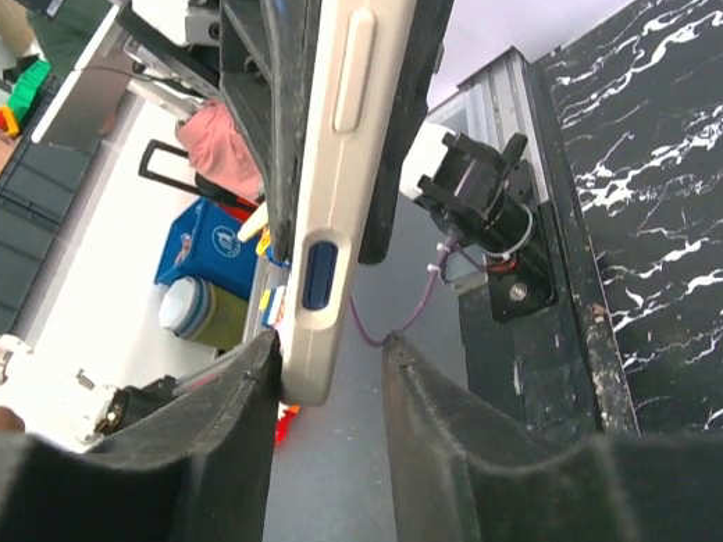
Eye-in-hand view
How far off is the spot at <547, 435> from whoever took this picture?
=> That's 477 millimeters.
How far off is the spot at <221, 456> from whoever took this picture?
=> That's 78 millimeters.
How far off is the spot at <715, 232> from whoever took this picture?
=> That's 450 millimeters.
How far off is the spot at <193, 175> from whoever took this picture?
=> That's 1983 millimeters.
